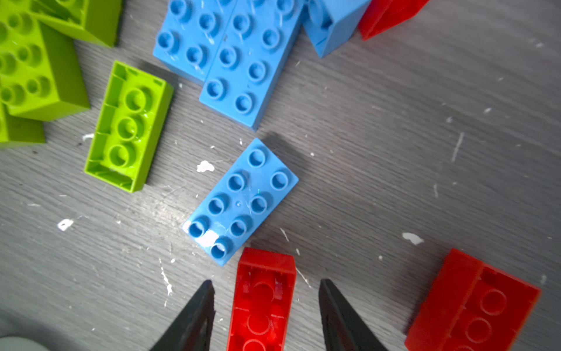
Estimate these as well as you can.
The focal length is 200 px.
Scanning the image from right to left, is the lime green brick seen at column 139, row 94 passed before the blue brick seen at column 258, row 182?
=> no
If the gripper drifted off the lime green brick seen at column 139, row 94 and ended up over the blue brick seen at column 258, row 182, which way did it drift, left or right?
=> right
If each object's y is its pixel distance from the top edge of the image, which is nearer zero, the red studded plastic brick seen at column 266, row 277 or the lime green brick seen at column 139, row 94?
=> the lime green brick
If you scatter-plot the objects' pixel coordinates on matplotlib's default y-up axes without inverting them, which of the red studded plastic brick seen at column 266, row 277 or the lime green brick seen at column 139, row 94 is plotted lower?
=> the lime green brick
